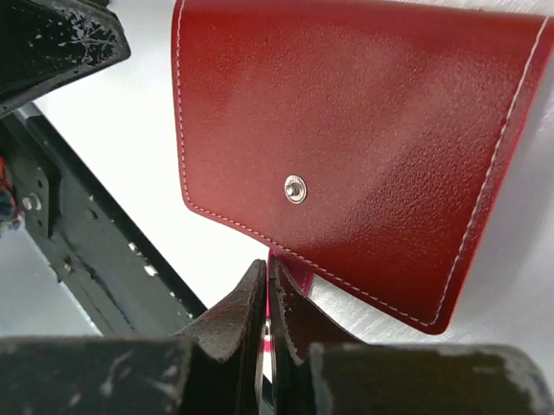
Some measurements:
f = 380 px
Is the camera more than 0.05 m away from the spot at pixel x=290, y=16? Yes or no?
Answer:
yes
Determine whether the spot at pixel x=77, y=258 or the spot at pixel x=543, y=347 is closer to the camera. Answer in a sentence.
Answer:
The spot at pixel x=77, y=258 and the spot at pixel x=543, y=347 differ in depth, and the closer of them is the spot at pixel x=543, y=347.
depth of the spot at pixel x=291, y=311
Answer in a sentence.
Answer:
The camera sees the spot at pixel x=291, y=311 at a depth of 0.092 m.
